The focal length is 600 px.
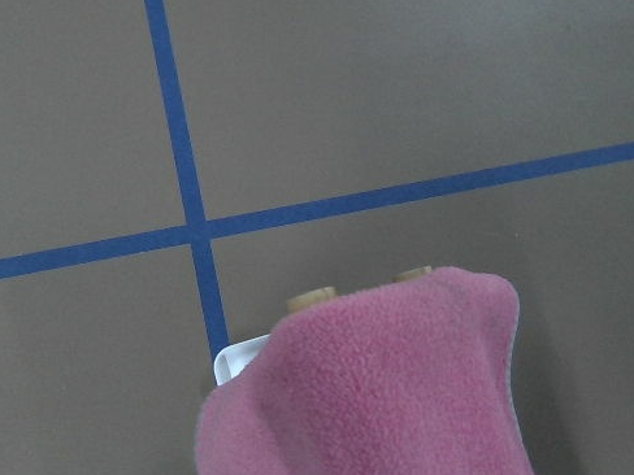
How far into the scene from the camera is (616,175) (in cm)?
34.6

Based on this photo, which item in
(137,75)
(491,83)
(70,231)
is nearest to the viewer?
(70,231)

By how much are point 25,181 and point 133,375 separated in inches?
4.48

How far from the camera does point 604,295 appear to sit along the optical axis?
12.89 inches

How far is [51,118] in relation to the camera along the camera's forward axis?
0.315m

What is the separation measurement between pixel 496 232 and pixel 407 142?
70mm

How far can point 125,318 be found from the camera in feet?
0.969

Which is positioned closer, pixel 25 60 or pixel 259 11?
pixel 25 60

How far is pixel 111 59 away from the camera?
0.327 meters

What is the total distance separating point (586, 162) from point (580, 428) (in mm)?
146

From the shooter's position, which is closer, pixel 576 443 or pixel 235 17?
pixel 576 443

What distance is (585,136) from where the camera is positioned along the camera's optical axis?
0.350m

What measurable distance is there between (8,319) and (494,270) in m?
0.247

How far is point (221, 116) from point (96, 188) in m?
0.076

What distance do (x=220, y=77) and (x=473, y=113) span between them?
143 millimetres

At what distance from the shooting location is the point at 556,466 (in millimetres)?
302

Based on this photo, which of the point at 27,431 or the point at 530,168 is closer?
the point at 27,431

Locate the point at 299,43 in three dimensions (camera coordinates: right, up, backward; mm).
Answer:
(-10, 109, -343)

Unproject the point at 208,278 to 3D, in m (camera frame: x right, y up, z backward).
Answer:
(-0.055, -0.021, -0.305)

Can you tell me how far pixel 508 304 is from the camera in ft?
0.671

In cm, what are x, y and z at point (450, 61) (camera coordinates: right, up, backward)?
(7.6, 10.1, -35.1)

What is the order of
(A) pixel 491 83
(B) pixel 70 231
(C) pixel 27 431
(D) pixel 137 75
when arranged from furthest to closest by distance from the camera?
(A) pixel 491 83
(D) pixel 137 75
(B) pixel 70 231
(C) pixel 27 431

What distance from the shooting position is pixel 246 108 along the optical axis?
32.9 centimetres
